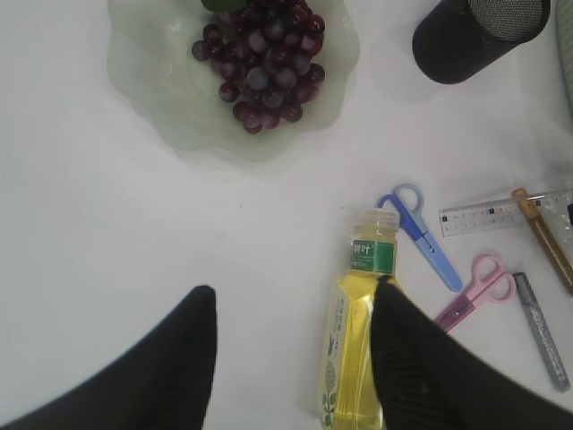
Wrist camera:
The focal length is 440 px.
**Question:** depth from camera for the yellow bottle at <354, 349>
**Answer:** 0.381 metres

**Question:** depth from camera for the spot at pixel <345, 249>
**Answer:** 0.444 metres

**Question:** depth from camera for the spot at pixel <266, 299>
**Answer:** 0.428 metres

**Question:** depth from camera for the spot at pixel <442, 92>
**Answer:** 0.478 metres

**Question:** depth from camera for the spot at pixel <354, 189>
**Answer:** 0.452 metres

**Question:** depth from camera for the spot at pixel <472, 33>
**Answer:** 0.387 metres

